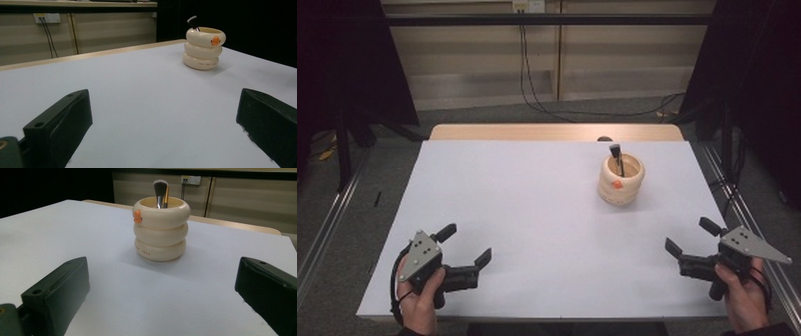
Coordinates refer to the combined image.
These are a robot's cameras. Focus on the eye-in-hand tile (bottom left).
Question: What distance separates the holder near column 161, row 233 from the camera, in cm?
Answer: The depth is 24.8 centimetres.

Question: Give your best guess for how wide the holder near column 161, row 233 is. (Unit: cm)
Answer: Something like 9.5 centimetres.

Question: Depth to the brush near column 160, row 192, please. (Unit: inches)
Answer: 11.2 inches or so.

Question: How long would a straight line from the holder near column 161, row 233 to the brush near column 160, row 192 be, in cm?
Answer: That's roughly 9.0 centimetres.

